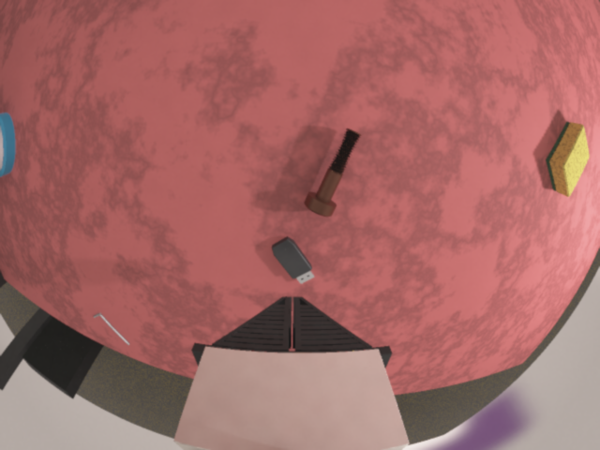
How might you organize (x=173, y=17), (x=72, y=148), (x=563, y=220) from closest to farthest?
1. (x=173, y=17)
2. (x=72, y=148)
3. (x=563, y=220)

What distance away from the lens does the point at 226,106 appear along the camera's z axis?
15.1 cm

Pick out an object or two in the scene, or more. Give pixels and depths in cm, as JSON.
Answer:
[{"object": "sponge", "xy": [556, 161], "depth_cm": 15.0}, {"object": "hex key", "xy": [112, 327], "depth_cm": 24.1}, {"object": "plug", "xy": [292, 260], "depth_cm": 19.4}, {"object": "bolt", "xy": [332, 178], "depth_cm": 15.8}]

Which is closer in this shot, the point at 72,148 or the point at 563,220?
the point at 72,148

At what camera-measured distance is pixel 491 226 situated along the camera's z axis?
199 millimetres

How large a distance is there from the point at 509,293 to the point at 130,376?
8.369ft

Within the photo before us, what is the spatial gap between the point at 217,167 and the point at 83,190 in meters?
0.156

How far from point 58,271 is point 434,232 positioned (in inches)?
18.60

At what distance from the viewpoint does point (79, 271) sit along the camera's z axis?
0.674ft

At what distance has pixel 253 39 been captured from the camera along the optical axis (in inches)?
5.15

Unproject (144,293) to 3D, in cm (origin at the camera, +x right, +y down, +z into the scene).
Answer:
(-17.3, 7.7, 21.7)

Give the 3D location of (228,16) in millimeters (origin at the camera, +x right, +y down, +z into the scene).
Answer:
(-53, -153, 121)

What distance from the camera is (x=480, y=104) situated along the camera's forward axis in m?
0.149

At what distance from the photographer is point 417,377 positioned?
1.023 ft

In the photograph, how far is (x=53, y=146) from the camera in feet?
0.471

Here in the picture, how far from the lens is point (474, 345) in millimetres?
292

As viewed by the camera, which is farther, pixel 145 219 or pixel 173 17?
pixel 145 219

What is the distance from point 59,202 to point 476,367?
0.743 m
